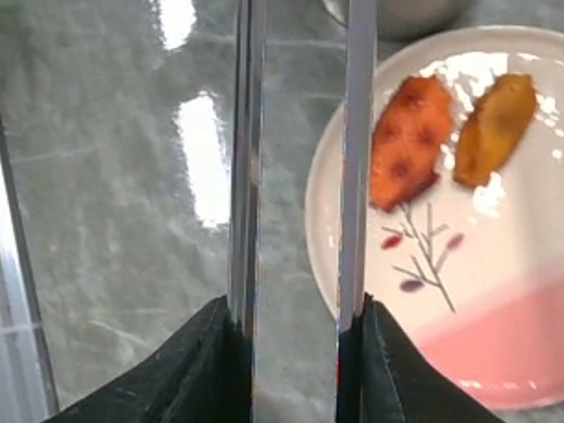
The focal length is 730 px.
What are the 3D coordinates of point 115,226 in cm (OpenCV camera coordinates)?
(-9.9, 0.9, 44.0)

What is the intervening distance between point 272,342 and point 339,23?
189 millimetres

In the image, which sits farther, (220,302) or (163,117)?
(163,117)

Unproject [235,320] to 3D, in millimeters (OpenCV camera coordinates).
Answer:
(-8, 20, 132)

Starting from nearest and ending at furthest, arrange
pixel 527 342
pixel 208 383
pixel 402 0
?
pixel 208 383 < pixel 402 0 < pixel 527 342

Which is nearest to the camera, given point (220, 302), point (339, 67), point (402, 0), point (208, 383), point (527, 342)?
point (208, 383)

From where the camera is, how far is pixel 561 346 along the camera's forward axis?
38.8 centimetres

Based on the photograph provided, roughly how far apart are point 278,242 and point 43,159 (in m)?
0.15

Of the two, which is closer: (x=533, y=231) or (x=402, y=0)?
(x=402, y=0)

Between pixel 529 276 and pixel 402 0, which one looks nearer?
pixel 402 0

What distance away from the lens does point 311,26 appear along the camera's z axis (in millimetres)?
423

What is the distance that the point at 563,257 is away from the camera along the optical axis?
1.277 ft

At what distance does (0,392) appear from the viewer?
1.475 feet

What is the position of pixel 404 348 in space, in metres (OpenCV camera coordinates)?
(0.019, 0.021, 0.112)

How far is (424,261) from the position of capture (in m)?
0.40

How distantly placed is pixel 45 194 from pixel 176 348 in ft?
1.18

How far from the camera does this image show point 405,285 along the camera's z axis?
0.40 m

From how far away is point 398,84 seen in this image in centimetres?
40.2

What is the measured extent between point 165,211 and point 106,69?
93mm

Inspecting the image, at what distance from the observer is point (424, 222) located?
40.2 cm

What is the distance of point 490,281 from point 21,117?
295mm

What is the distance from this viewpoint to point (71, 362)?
443mm

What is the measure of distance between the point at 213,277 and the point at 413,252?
11.7cm
